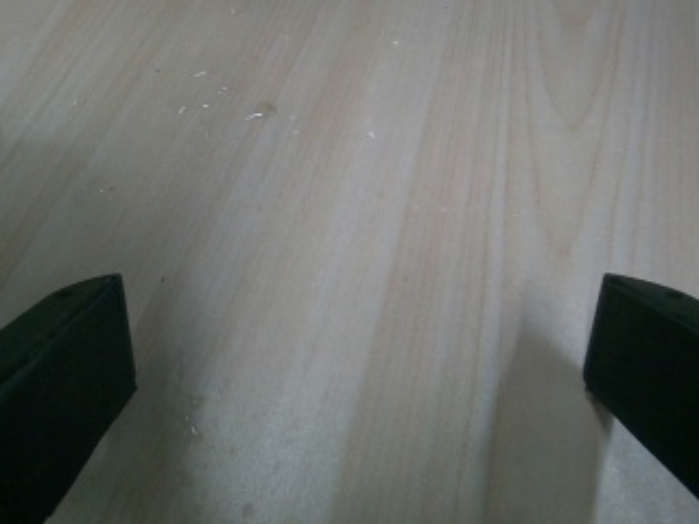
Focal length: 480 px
1. What's farther from the viewpoint: the surface at (387,348) or the surface at (90,306)?
Of the surface at (387,348) and the surface at (90,306), the camera is farther from the surface at (387,348).
2. Looking at this photo, what's the depth of the surface at (368,219), in mm? A rough figure will do.
The depth of the surface at (368,219) is 115 mm.
3. How far are the wooden table seen at (372,252) and the surface at (689,60) from each other, in mm? A rough figure will do.
The surface at (689,60) lies at a distance from the wooden table seen at (372,252) of about 118 mm.
